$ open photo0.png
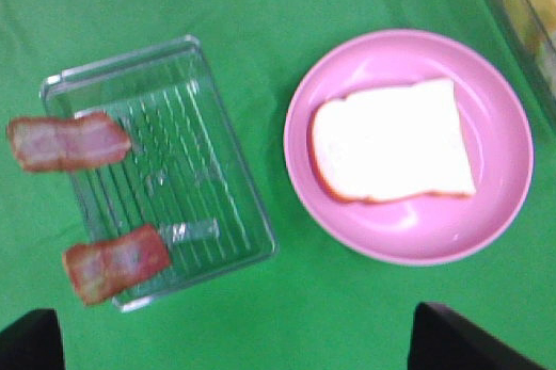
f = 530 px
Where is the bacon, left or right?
Left
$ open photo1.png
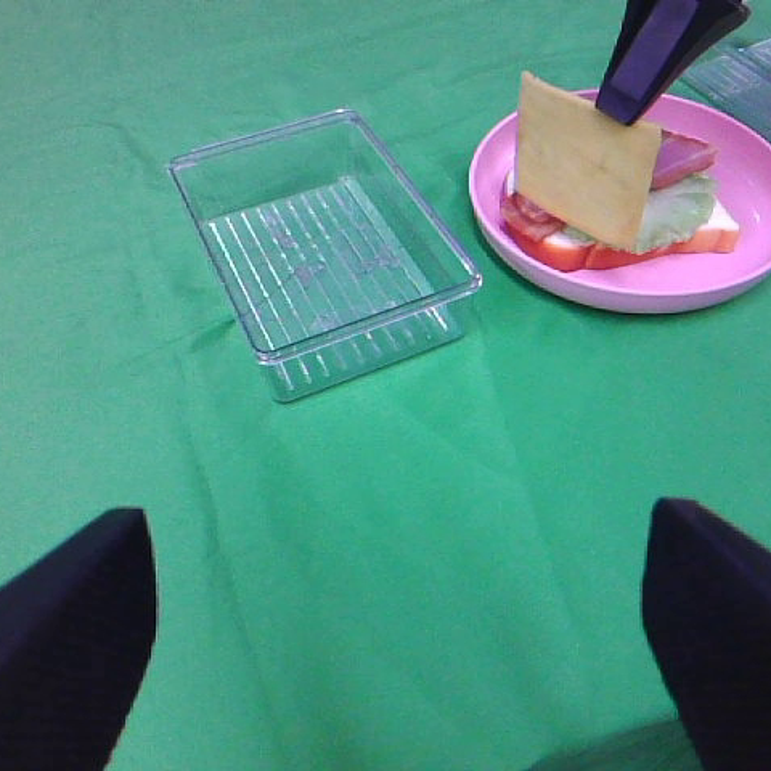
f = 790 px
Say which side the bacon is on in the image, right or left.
Right
